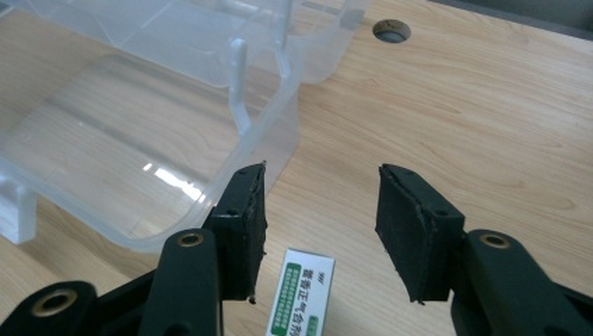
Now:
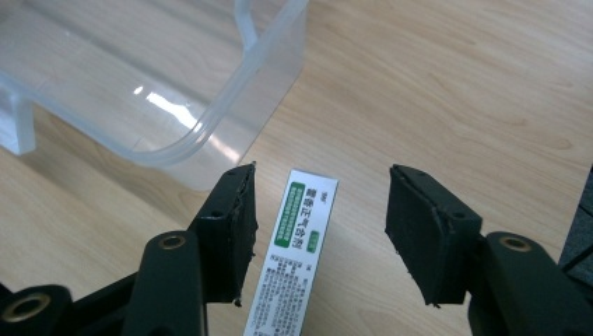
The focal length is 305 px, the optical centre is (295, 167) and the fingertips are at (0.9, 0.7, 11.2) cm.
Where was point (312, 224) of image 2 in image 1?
[310, 308]
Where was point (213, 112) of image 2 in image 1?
[211, 191]
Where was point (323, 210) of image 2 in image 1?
[321, 292]
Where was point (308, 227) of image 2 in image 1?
[306, 312]
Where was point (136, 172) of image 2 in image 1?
[134, 255]
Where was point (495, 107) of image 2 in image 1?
[490, 170]
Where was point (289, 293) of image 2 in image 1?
out of view
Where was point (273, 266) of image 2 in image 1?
out of view
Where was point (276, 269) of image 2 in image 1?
out of view
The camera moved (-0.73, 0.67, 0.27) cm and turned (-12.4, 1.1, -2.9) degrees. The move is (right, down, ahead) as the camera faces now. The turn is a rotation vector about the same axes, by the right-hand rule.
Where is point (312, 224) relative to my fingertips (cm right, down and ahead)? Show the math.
Same point in image 1: (310, 308)
Lens distortion: small
With the camera's turn undone = (310, 308) rotated by (12.4, -1.1, 2.9) degrees = (298, 234)
Shift in x = 298 - 312 = -14 px
Pixels from centre = 298 - 295 = 3 px
Depth = (focal length · move right - pixels from centre · move ahead) / shift = (305 · (-0.73) - 3 · 0.27) / (-14) = (-222.65 - 0.81) / (-14) = -223.46 / (-14) = 16.0 cm
Right of the camera = (x - centre x) · depth / focal length = (312 - 295) · 16.0 / 305 = 0.9 cm
Down from the camera = (y - centre y) · depth / focal length = (224 - 167) · 16.0 / 305 = 3.0 cm
Offset = (right, down, depth) - fingertips = (0.9, 3.0, 16.0) - (0.9, 0.7, 11.2) = (0.0, 2.3, 4.8) cm
Would the fingertips close on that exact spot? no
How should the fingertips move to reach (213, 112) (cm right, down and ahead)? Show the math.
Same point in image 1: (211, 191)
Lens distortion: small
With the camera's turn undone = (211, 191) rotated by (12.4, -1.1, 2.9) degrees = (205, 120)
Shift in x = 205 - 213 = -8 px, too small to triangulate
Estimated depth ≈ 17.3 cm
Right of the camera = (x - centre x) · depth / focal length = (213 - 295) · 17.3 / 305 = -4.7 cm
Down from the camera = (y - centre y) · depth / focal length = (112 - 167) · 17.3 / 305 = -3.1 cm
Offset = (right, down, depth) - fingertips = (-4.7, -3.1, 17.3) - (0.9, 0.7, 11.2) = (-5.6, -3.8, 6.1) cm
Would the fingertips close on that exact spot? no
